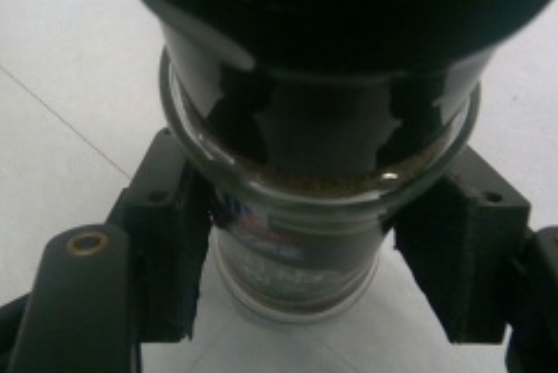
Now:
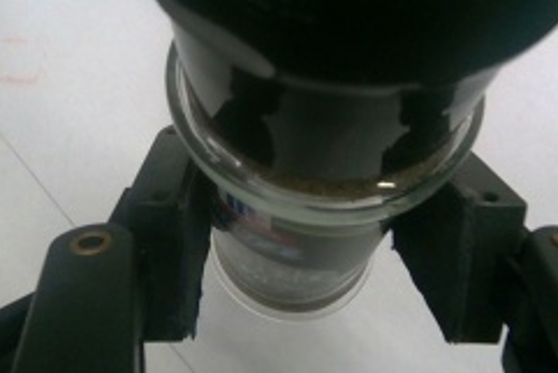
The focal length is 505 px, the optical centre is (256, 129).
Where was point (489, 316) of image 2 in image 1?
on the gripper
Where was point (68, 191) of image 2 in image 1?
out of view
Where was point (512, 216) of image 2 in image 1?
on the gripper
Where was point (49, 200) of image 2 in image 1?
out of view
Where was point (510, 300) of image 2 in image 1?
on the gripper
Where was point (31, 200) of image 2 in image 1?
out of view
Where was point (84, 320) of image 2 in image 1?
on the gripper
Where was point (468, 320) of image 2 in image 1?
on the gripper
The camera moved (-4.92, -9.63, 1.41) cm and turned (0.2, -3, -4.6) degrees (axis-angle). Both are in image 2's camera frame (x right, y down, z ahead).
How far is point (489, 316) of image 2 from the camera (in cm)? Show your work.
Match in image 1: it moves with the camera, so can't triangulate
Estimated depth ~ 7.3 cm
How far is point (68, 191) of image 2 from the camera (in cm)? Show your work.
Match in image 1: out of view, so can't triangulate
Estimated depth ~ 19.0 cm
